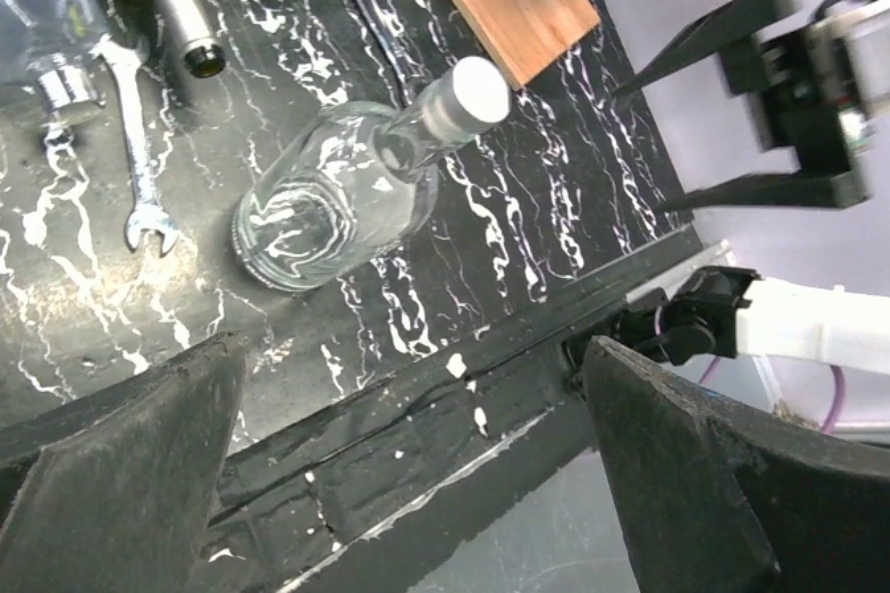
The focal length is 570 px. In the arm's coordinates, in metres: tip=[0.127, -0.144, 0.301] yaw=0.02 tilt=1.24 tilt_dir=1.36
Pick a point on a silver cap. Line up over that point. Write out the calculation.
Silver cap: at (70, 95)
Where the gripper would land: (176, 409)
Error right in the image ≈ -0.092 m
Error up in the image ≈ 0.177 m
Image right, in the arm's axes = (cos(yaw), sin(yaw)) = (cos(0.02), sin(0.02)) = (1.000, 0.020)
Image up, in the arm's axes = (-sin(yaw), cos(yaw)) = (-0.020, 1.000)
Move = error right * image right + error up * image up = -0.092 * (1.000, 0.020) + 0.177 * (-0.020, 1.000) = (-0.096, 0.175) m
Target = tip + move = (0.127, -0.144) + (-0.096, 0.175) = (0.031, 0.031) m
Length of the move = sqrt((-0.096)^2 + 0.175^2) = 0.200 m
Lined up before moving (within 0.02 m)? 0.200 >= 0.02, so no
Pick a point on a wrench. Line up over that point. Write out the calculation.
Wrench: at (148, 219)
Where the gripper would land: (176, 409)
Error right in the image ≈ -0.033 m
Error up in the image ≈ 0.128 m
Image right, in the arm's axes = (cos(yaw), sin(yaw)) = (cos(0.02), sin(0.02)) = (1.000, 0.020)
Image up, in the arm's axes = (-sin(yaw), cos(yaw)) = (-0.020, 1.000)
Move = error right * image right + error up * image up = -0.033 * (1.000, 0.020) + 0.128 * (-0.020, 1.000) = (-0.036, 0.127) m
Target = tip + move = (0.127, -0.144) + (-0.036, 0.127) = (0.091, -0.017) m
Length of the move = sqrt((-0.036)^2 + 0.127^2) = 0.132 m
Lined up before moving (within 0.02 m)? 0.132 >= 0.02, so no
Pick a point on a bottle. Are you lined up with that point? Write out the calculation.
Bottle: at (339, 201)
Where the gripper would land: (176, 409)
Error right in the image ≈ 0.049 m
Error up in the image ≈ 0.113 m
Image right, in the arm's axes = (cos(yaw), sin(yaw)) = (cos(0.02), sin(0.02)) = (1.000, 0.020)
Image up, in the arm's axes = (-sin(yaw), cos(yaw)) = (-0.020, 1.000)
Move = error right * image right + error up * image up = 0.049 * (1.000, 0.020) + 0.113 * (-0.020, 1.000) = (0.047, 0.114) m
Target = tip + move = (0.127, -0.144) + (0.047, 0.114) = (0.174, -0.030) m
Length of the move = sqrt(0.047^2 + 0.114^2) = 0.123 m
Lined up (within 0.02 m)? 0.123 >= 0.02, so no
